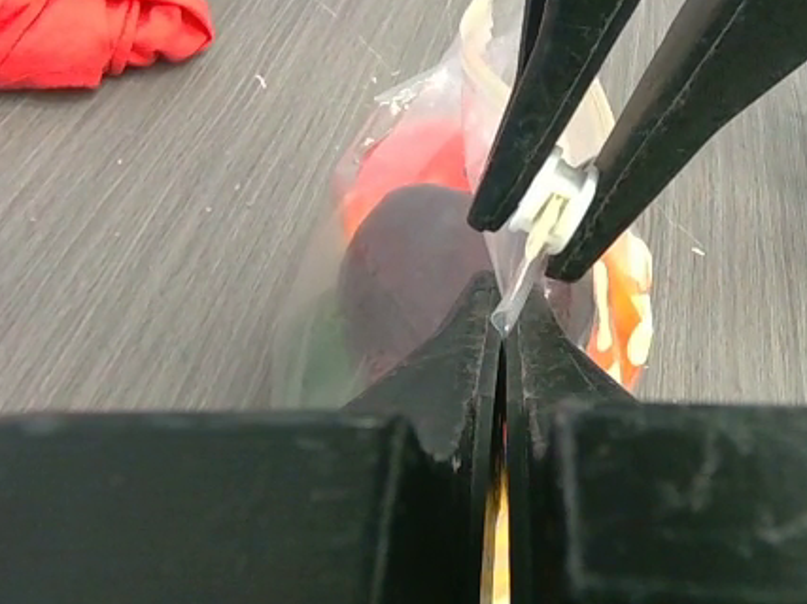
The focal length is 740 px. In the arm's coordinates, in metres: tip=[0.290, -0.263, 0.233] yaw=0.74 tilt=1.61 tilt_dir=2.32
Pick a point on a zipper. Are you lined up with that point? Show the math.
Zipper: at (516, 284)
Going straight down, the gripper lands at: (500, 289)
Gap right in the picture ~ -0.002 m
Gap up in the picture ~ -0.016 m
Picture right, in the arm's axes = (cos(yaw), sin(yaw)) = (cos(0.74), sin(0.74)) = (0.738, 0.674)
Picture up, in the arm's axes = (-sin(yaw), cos(yaw)) = (-0.674, 0.738)
Move = gap right * picture right + gap up * picture up = -0.002 * (0.738, 0.674) + (-0.016) * (-0.674, 0.738) = (0.009, -0.013) m
New position = tip + move = (0.290, -0.263) + (0.009, -0.013) = (0.299, -0.276) m
Distance to move = sqrt(0.009**2 + (-0.013)**2) = 0.016 m
Lined up (within 0.02 m)? 0.016 < 0.02, so yes
